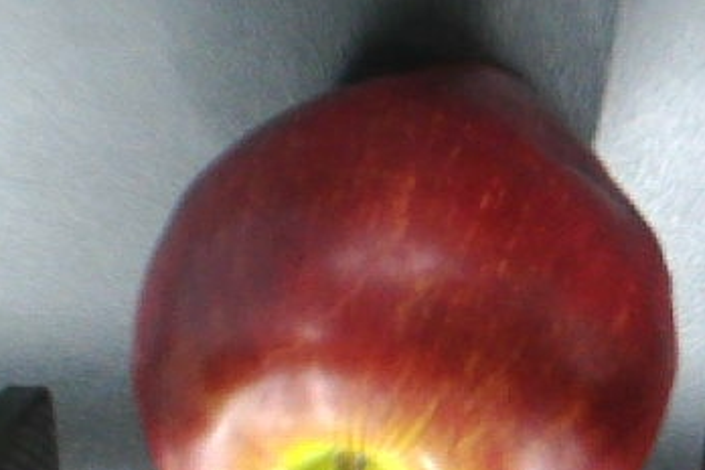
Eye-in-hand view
1. Is the apple within a radius of 40 mm around the gripper fingertips?
(A) No
(B) Yes
(B)
